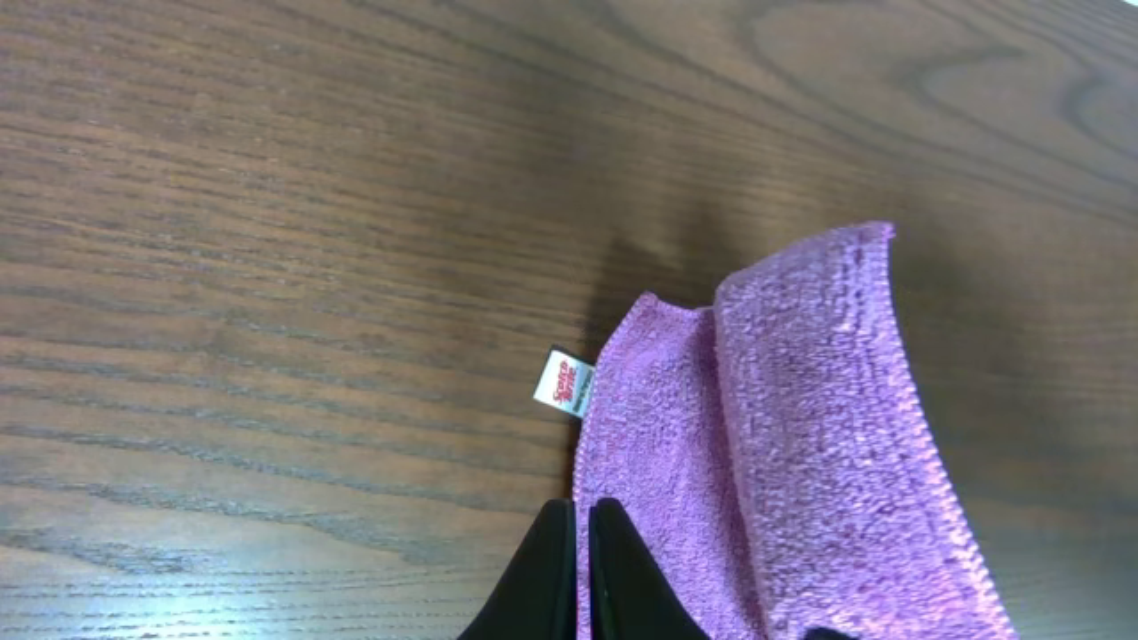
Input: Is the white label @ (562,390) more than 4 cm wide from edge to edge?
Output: no
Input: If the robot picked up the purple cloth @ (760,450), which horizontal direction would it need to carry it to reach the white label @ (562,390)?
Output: left
